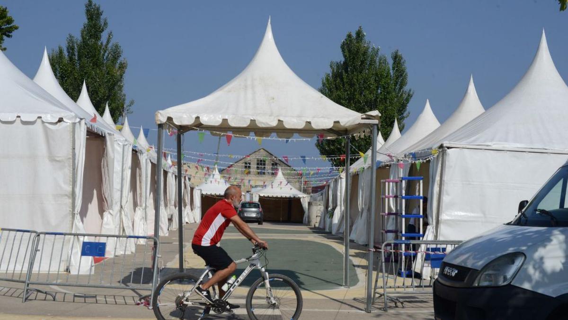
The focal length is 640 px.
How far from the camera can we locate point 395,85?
4675cm

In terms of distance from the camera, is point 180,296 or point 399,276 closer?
point 180,296

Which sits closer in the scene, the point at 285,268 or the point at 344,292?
the point at 344,292

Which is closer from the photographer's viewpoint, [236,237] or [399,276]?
[399,276]

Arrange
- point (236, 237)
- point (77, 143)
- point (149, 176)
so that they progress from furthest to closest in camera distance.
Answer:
point (236, 237) > point (149, 176) > point (77, 143)

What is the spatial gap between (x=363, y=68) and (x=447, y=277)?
133ft

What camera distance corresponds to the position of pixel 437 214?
1344cm

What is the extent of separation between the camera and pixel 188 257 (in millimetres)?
17172

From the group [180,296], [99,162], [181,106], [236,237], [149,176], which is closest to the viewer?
[180,296]

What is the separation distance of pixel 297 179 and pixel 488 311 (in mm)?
52154

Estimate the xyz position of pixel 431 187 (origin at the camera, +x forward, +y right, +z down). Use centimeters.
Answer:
(1357, 312, 57)

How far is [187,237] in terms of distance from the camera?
25688mm

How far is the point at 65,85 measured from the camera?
140 ft

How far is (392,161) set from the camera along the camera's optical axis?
18156mm

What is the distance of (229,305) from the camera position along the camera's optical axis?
26.4 ft

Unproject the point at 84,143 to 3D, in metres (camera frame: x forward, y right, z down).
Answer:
(12.84, -3.99, -0.33)

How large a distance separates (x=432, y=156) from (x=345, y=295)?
14.8ft

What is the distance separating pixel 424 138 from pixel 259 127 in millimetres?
8712

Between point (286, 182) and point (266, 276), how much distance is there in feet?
145

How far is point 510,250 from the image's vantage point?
586cm

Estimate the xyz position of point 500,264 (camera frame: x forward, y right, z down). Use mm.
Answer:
(5773, 1946, 940)

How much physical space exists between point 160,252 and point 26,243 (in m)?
5.27

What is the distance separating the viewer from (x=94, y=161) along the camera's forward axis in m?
15.8
